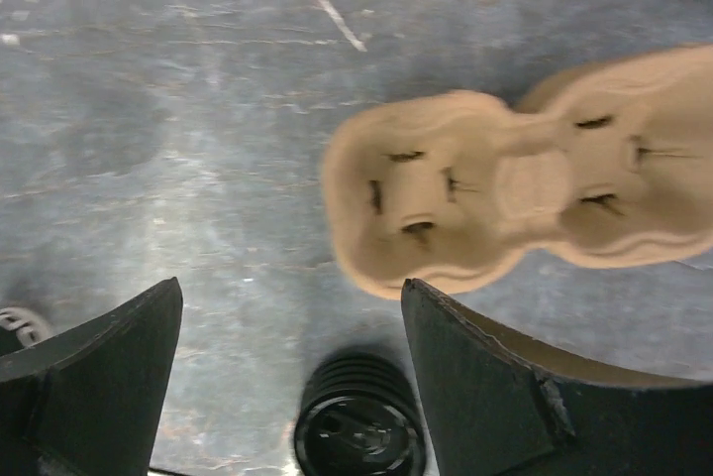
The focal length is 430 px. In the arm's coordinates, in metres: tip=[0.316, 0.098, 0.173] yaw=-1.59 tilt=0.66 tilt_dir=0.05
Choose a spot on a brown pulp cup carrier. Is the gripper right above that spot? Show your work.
Brown pulp cup carrier: pixel (467, 180)
Spot straight below the gripper: (304, 210)
Error right in the picture: about 0.096 m
Error up in the picture: about 0.028 m
Picture right, in the arm's axes = (cos(yaw), sin(yaw)) = (cos(-1.59), sin(-1.59)) = (-0.019, -1.000)
Picture up, in the arm's axes = (-sin(yaw), cos(yaw)) = (1.000, -0.019)
Move = error right * picture right + error up * picture up = 0.096 * (-0.019, -1.000) + 0.028 * (1.000, -0.019) = (0.026, -0.097) m
Goal = tip + move = (0.316, 0.098) + (0.026, -0.097) = (0.342, 0.001) m
Distance to move = sqrt(0.026^2 + (-0.097)^2) = 0.100 m
Lined up (within 0.02 m)? 0.100 >= 0.02, so no
